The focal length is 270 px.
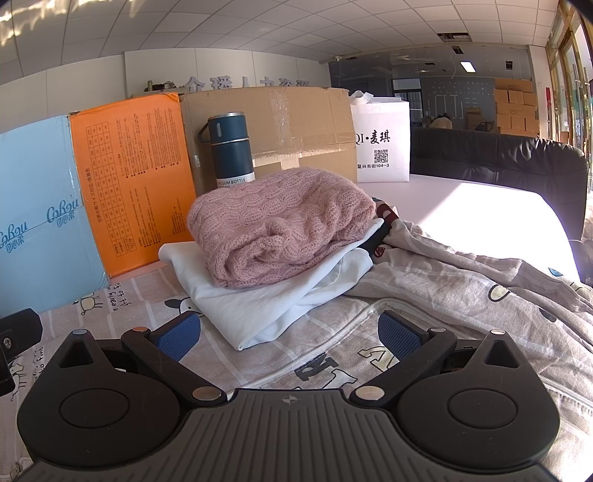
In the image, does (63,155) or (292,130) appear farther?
(292,130)

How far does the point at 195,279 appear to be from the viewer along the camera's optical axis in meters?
0.278

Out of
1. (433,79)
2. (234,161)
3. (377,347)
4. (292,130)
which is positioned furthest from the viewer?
(433,79)

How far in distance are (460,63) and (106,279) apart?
6761 mm

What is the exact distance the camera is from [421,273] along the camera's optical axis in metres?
0.252

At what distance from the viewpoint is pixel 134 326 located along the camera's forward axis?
24.8 cm

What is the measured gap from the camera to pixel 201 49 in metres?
3.509

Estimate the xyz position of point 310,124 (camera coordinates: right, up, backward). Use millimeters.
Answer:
(51, 274, -572)

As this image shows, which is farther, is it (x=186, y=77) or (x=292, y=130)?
(x=186, y=77)

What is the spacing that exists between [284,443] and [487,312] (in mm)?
209

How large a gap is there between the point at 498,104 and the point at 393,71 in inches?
140.74

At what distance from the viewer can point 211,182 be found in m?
0.487

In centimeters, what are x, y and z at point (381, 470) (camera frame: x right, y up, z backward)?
(1.7, -3.9, -3.5)

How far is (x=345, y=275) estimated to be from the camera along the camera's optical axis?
285mm

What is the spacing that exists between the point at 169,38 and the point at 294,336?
14.100ft

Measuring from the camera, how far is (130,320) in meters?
0.250

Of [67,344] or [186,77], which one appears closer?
[67,344]

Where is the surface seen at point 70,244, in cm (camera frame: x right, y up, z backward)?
(-30.7, 0.3, -30.5)

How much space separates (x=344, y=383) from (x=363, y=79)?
7003 millimetres

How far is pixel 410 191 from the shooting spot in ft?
2.286

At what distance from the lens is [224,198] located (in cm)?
29.9

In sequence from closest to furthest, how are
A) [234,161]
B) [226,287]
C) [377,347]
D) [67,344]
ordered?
[67,344], [377,347], [226,287], [234,161]

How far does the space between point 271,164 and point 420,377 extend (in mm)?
533
